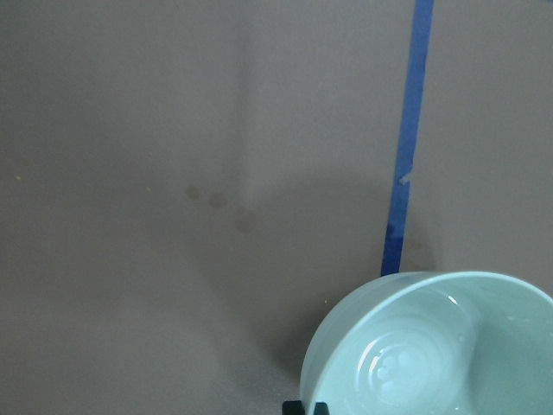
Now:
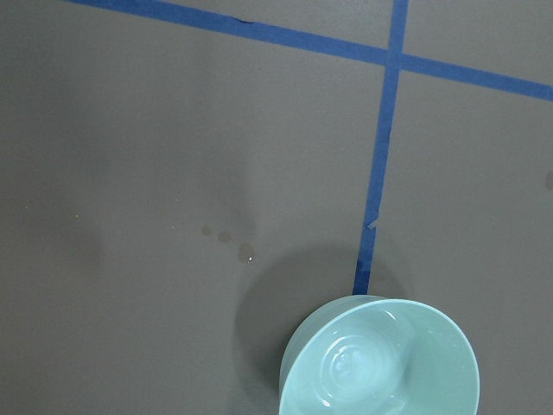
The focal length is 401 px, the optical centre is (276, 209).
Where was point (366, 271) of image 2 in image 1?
[399, 238]
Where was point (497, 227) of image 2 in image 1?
out of view
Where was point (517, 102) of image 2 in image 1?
out of view
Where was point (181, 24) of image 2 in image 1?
out of view
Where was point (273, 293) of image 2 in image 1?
[283, 269]
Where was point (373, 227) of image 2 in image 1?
[406, 182]
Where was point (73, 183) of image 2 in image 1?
[12, 135]
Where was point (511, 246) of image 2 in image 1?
out of view
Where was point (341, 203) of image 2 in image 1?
[366, 151]
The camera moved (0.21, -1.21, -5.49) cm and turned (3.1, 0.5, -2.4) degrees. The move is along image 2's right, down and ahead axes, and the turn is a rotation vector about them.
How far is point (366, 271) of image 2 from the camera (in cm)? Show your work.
Match in image 1: (399, 238)
Lens distortion: small
With the camera's turn undone = (399, 238) rotated by (-3.1, -0.5, 2.4) degrees = (394, 265)
Shift in x = 394 - 366 = 28 px
Pixels from centre = 394 - 276 = 118 px
Depth = (focal length * move right - pixels from centre * move ahead) / shift = (401 * 0.21 - 118 * (-5.49)) / 28 = (84.21 - (-647.82)) / 28 = 732.03 / 28 = 26.1 cm
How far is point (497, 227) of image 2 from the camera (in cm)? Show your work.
Match in image 1: out of view, so can't triangulate
Estimated depth ≈ 27.8 cm
